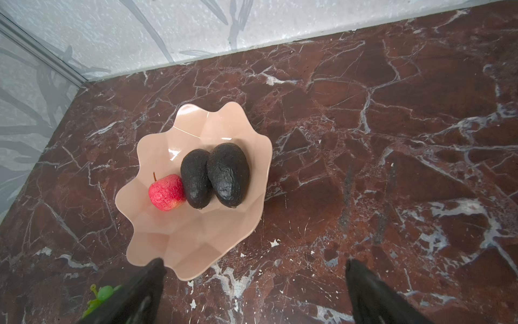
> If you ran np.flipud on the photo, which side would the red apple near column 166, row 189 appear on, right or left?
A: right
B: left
B
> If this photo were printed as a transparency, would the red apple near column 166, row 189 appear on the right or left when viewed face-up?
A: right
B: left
B
